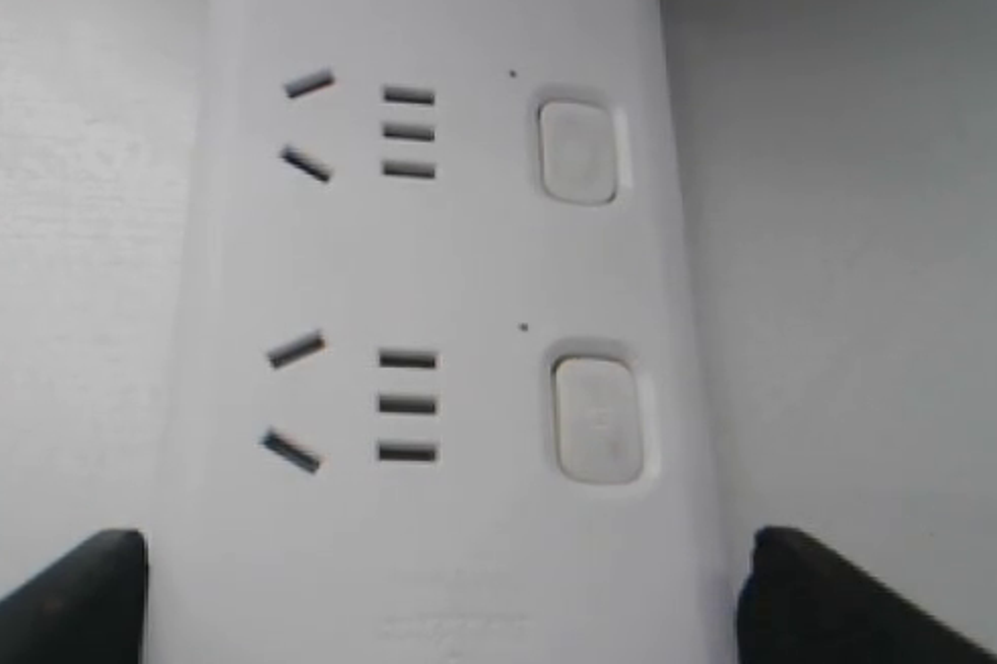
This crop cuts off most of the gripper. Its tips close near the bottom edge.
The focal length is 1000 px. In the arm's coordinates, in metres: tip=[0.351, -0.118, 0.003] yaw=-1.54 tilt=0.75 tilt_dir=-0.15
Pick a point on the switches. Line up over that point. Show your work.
Switches: pixel (597, 417)
Spot straight below the gripper: (456, 641)
Offset right in the picture ≈ 0.015 m
Offset up in the picture ≈ 0.026 m
Picture right, in the arm's axes = (cos(yaw), sin(yaw)) = (cos(-1.54), sin(-1.54)) = (0.031, -1.000)
Picture up, in the arm's axes = (-sin(yaw), cos(yaw)) = (1.000, 0.031)
Move = offset right × picture right + offset up × picture up = 0.015 × (0.031, -1.000) + 0.026 × (1.000, 0.031) = (0.026, -0.014) m
Target = tip + move = (0.351, -0.118) + (0.026, -0.014) = (0.377, -0.132) m
Length of the move = √(0.026² + (-0.014)²) = 0.030 m
Lined up to begin with (within 0.02 m)? 0.030 ≥ 0.02, so no
